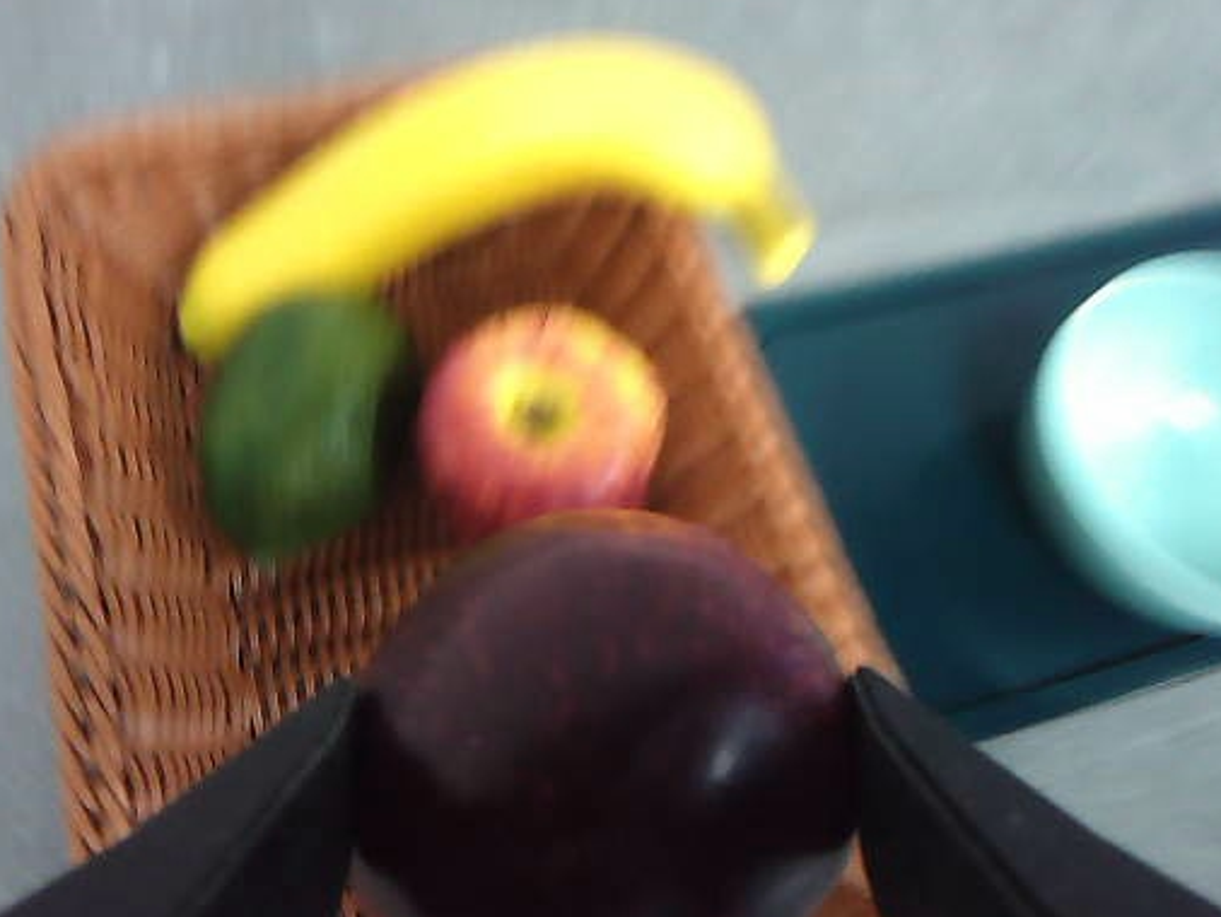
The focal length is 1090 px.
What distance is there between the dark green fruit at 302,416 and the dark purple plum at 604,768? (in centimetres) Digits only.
22
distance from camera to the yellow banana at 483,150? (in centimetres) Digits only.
32
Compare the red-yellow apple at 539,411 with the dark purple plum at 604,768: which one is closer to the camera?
dark purple plum
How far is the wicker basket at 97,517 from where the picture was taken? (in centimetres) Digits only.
29
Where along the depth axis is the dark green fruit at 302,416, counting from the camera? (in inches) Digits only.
12
